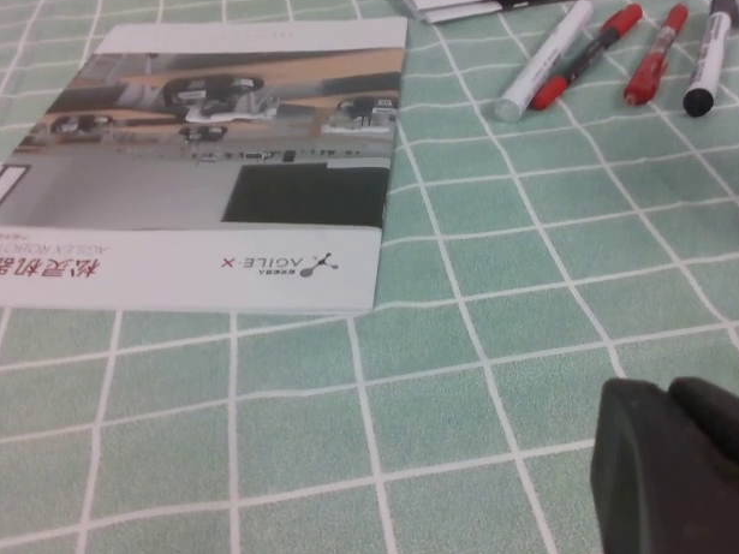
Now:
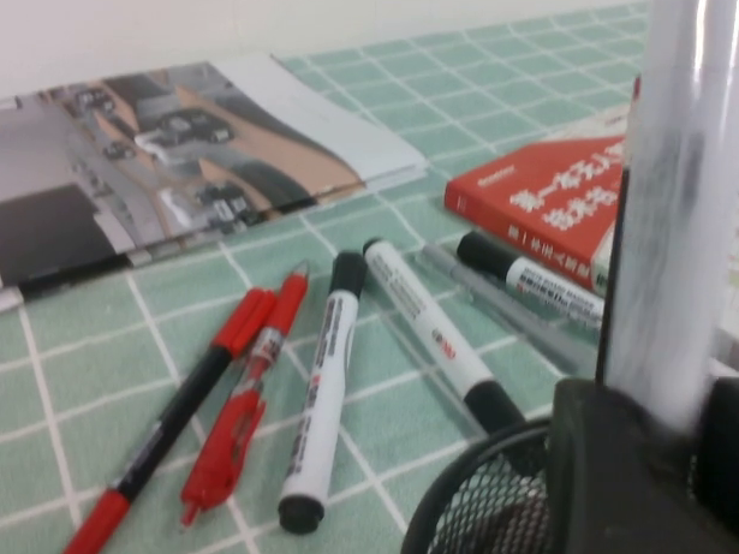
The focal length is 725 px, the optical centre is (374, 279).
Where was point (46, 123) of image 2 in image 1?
out of view
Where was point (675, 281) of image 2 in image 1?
out of view
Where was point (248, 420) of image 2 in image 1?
[658, 66]
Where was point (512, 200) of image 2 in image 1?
out of view
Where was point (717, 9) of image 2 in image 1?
out of view
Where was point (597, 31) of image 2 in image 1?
out of view
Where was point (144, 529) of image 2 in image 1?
[598, 105]
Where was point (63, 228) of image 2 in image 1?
out of view
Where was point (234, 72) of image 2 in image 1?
out of view
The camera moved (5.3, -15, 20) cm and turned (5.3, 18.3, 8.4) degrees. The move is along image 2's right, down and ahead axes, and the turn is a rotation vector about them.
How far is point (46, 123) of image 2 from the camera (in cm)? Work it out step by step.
Same point in image 1: out of view, so can't triangulate
Depth ≈ 46.1 cm
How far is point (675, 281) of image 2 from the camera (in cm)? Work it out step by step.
Same point in image 1: out of view, so can't triangulate
Depth ≈ 10.4 cm
